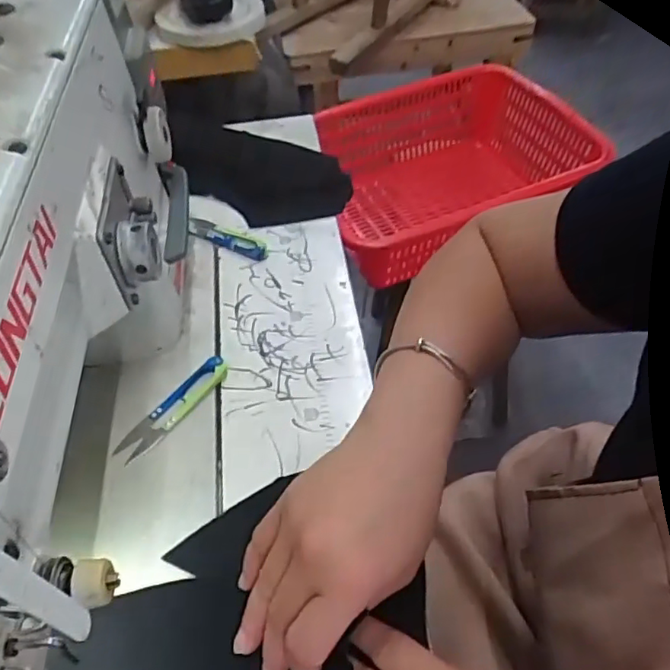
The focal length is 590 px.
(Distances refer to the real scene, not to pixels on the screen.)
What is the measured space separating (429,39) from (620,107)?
0.759m

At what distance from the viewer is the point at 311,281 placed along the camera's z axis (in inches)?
20.57

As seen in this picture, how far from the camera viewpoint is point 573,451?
513mm

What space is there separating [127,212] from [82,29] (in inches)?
4.41

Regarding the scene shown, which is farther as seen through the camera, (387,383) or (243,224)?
(243,224)

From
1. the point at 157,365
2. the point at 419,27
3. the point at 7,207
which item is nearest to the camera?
the point at 7,207

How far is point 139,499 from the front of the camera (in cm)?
39.9

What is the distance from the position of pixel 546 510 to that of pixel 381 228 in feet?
2.154

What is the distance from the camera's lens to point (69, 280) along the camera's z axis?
311 mm

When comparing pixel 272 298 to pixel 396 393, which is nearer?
pixel 396 393

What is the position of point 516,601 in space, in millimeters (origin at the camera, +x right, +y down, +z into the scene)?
(137, 202, 446)

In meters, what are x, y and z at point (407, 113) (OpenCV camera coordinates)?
(0.121, -0.367, 0.979)

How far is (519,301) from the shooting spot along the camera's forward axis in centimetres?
40.4

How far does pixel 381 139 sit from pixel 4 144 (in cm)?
79.7

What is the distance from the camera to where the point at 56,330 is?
1.020ft

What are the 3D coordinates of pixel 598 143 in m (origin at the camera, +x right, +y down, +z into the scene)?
(0.363, -0.264, 0.814)

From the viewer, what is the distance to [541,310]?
406mm

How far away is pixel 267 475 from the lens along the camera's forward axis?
406mm

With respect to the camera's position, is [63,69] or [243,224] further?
[243,224]

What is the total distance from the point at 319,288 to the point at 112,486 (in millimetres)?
230

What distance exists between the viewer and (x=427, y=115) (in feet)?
3.218

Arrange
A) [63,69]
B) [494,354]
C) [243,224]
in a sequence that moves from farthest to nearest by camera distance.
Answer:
[243,224] > [494,354] > [63,69]

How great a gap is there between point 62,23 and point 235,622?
14.14 inches
